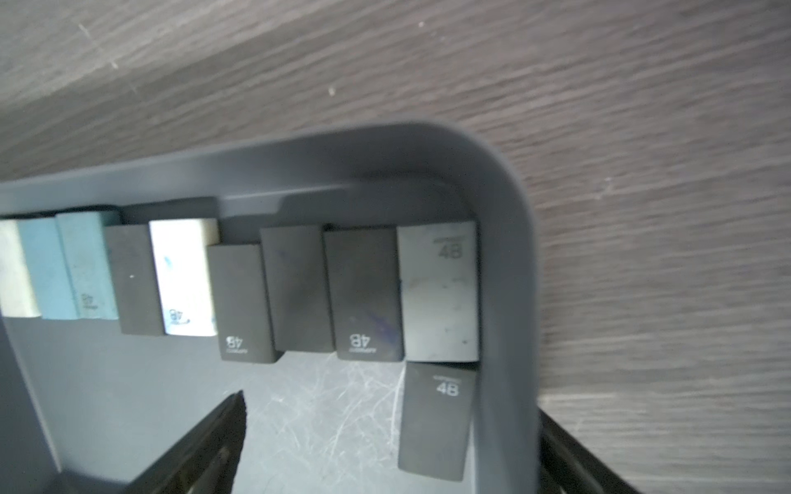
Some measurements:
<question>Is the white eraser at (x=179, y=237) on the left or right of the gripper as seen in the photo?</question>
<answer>Left, as far as I can tell.</answer>
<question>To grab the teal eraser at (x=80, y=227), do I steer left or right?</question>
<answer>Left for the teal eraser at (x=80, y=227).</answer>
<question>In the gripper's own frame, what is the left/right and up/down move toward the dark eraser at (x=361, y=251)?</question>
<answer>You'd move 0.9 cm left and 4.4 cm up.</answer>
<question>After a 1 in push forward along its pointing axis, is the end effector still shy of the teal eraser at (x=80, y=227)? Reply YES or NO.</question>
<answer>YES.</answer>
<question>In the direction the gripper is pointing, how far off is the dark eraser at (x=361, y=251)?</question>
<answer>Still 2.4 cm.</answer>
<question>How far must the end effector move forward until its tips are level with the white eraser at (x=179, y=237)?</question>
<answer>3.8 cm along the approach axis.</answer>
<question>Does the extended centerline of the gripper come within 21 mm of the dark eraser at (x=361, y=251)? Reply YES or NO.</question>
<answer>NO.</answer>
